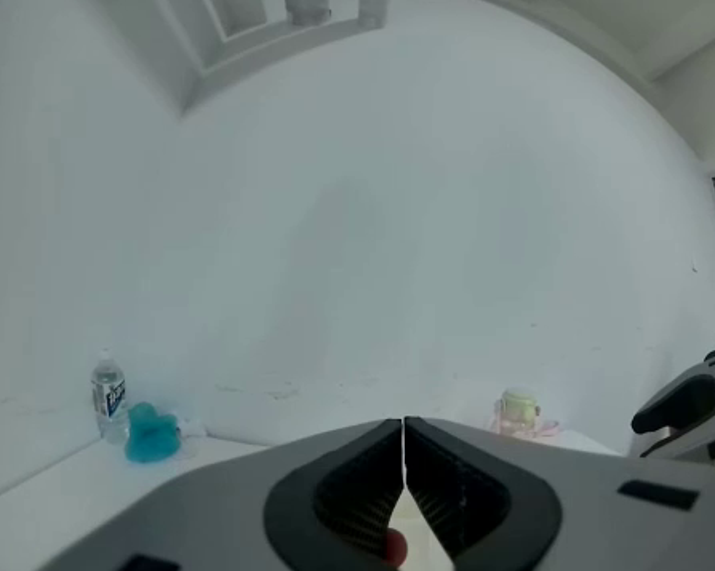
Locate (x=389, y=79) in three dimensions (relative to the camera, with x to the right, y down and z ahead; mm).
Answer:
(70, -592, 569)

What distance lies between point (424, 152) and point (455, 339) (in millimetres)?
466

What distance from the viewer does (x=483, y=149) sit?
55.1 cm

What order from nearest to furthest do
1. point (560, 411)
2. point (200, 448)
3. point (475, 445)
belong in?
point (475, 445) → point (200, 448) → point (560, 411)

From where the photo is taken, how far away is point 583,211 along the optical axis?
54.2cm

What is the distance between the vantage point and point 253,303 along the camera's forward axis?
518 mm

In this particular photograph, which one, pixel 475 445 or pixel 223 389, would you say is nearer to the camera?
pixel 475 445

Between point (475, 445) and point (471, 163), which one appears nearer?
point (475, 445)

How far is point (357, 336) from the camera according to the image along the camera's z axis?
1.678ft

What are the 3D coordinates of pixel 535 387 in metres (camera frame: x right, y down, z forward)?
(0.459, 0.272, 0.498)

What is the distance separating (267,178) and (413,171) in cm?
34.5

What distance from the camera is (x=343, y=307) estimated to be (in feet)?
1.69

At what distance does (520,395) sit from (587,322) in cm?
40.6

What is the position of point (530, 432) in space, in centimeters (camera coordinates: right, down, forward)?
(32.2, 28.6, 34.3)

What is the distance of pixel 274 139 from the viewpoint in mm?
550

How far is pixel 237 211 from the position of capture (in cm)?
53.4

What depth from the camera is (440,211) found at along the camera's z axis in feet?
1.75

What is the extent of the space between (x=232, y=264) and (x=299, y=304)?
7.07 inches

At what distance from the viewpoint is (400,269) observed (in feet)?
1.71

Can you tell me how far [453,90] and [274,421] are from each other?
39.45 inches

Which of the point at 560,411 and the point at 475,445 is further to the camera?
the point at 560,411

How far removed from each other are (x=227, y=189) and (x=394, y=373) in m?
0.58

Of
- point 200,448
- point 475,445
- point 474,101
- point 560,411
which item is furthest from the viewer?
point 474,101
